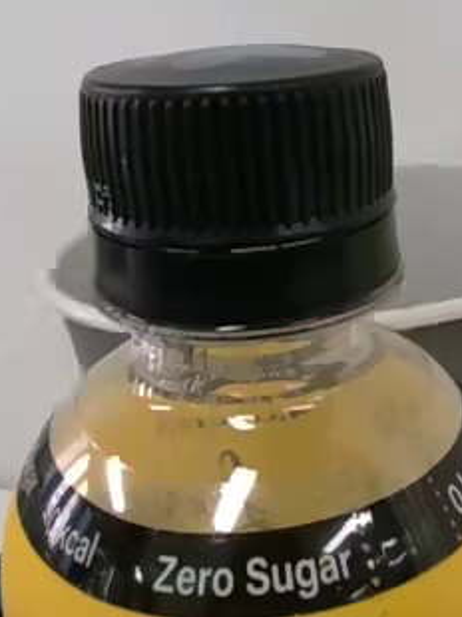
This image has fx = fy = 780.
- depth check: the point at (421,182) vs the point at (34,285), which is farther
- the point at (34,285)
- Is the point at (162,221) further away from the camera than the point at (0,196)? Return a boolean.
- false
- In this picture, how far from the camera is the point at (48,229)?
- 473 mm
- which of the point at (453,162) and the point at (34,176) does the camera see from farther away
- the point at (34,176)
